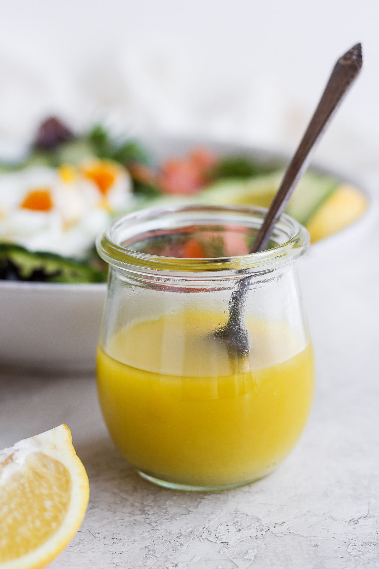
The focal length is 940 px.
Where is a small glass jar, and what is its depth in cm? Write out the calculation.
Location: (185, 354)
Edges: (194, 206), (210, 488)
Apparent size = √((210 − 194)² + (488 − 206)²) = 282 px
Actual size ≈ 9.0 cm
Depth = focal length × actual size / apparent size = 940 × 9.0 / 282 = 30.0 cm
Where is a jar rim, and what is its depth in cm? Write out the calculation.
Location: (200, 264)
Edges: (96, 242), (307, 241)
Apparent size = √((307 − 96)² + (242 − 241)²) = 211 px
Actual size ≈ 6.8 cm
Depth = focal length × actual size / apparent size = 940 × 6.8 / 211 = 30.3 cm
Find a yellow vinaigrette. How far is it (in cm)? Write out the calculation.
Location: (204, 399)
Edges: (99, 392), (310, 406)
Apparent size = √((310 − 99)² + (406 − 392)²) = 211 px
Actual size ≈ 6.7 cm
Depth = focal length × actual size / apparent size = 940 × 6.7 / 211 = 29.8 cm
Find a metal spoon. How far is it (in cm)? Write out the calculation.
Location: (285, 191)
Edges: (229, 352), (358, 43)
Apparent size = √((358 − 229)² + (352 − 43)²) = 335 px
Actual size ≈ 11.0 cm
Depth = focal length × actual size / apparent size = 940 × 11.0 / 335 = 30.9 cm
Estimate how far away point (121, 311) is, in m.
0.309
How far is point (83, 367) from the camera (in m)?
0.390
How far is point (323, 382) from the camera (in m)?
0.392
